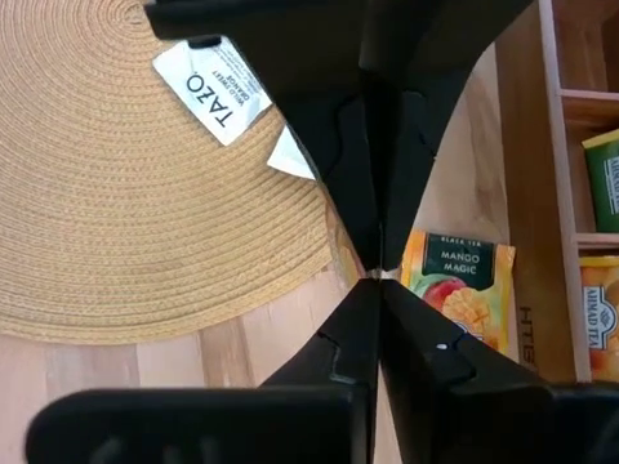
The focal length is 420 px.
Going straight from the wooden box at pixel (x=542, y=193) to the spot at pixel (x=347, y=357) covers 194 mm.
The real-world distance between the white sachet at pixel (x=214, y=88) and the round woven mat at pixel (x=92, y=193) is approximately 87 mm.
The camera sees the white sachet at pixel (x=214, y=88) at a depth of 242 mm.
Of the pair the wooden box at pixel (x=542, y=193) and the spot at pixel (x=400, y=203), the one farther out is the wooden box at pixel (x=542, y=193).
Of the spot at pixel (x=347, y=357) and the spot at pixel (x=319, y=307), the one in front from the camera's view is the spot at pixel (x=347, y=357).
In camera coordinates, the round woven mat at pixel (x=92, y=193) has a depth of 232 mm.
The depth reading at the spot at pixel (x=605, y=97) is 210 mm.
